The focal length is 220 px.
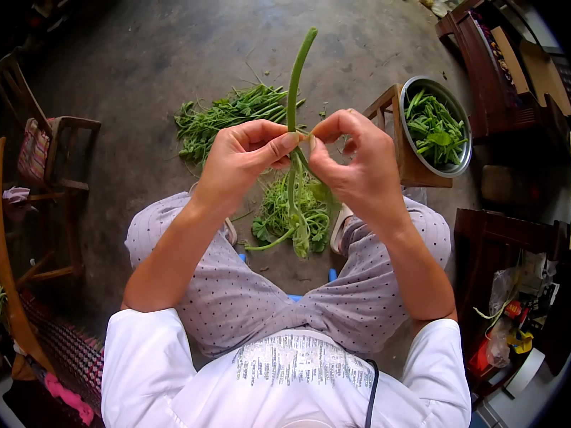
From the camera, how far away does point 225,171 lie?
0.196 metres

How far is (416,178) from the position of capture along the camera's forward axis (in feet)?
1.611

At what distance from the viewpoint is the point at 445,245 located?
10.85 inches

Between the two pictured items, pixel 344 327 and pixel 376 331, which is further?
pixel 344 327

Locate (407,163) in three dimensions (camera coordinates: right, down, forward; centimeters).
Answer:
(30.7, -12.6, 48.0)

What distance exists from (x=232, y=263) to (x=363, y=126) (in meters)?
0.378

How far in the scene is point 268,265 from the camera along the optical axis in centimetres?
79.1

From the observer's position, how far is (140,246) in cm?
27.5

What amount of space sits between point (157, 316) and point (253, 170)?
0.228 metres

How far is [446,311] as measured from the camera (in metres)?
0.236

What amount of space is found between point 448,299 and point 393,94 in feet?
1.723

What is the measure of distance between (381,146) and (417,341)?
270mm

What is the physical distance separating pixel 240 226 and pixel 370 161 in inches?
25.42

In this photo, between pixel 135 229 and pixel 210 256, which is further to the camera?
pixel 210 256

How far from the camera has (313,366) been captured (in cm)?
24.5

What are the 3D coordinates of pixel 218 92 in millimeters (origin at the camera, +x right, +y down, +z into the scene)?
(-242, -452, 698)

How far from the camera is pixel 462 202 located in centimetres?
83.7

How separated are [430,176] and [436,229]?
0.280 m

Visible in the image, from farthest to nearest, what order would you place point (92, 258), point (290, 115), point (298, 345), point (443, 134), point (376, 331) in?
point (92, 258) > point (443, 134) > point (376, 331) > point (298, 345) > point (290, 115)

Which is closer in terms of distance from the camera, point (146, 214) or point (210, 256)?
point (146, 214)

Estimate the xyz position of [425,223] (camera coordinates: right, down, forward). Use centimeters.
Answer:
(21.8, 1.4, 29.0)

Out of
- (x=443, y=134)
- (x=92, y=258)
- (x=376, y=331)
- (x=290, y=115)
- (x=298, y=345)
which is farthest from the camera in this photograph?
(x=92, y=258)

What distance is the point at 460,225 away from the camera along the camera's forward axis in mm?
797
